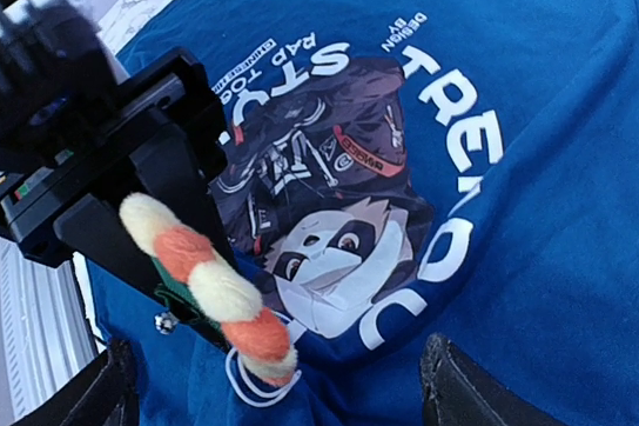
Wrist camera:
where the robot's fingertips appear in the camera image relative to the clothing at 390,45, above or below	Below
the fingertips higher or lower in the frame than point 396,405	Higher
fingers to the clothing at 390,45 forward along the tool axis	18.1 cm
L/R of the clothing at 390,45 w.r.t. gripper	Right
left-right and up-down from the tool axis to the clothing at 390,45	Right by 7.3 cm, up by 5.0 cm
